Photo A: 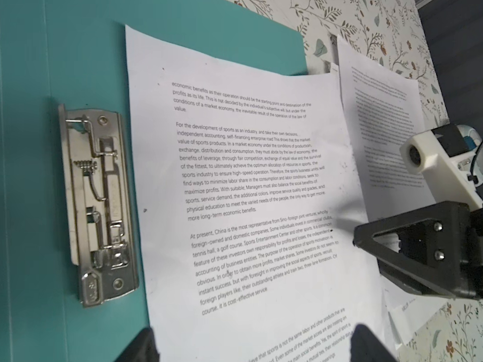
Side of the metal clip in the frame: left.
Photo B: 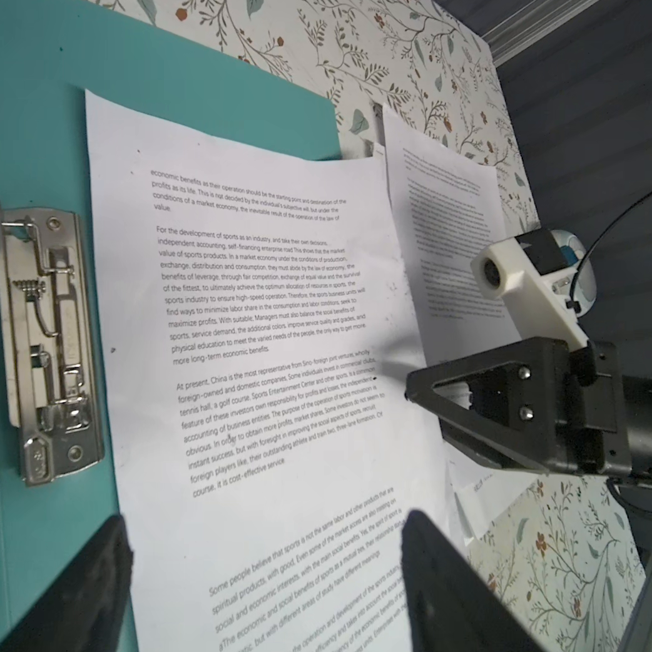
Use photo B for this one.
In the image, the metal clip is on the left.
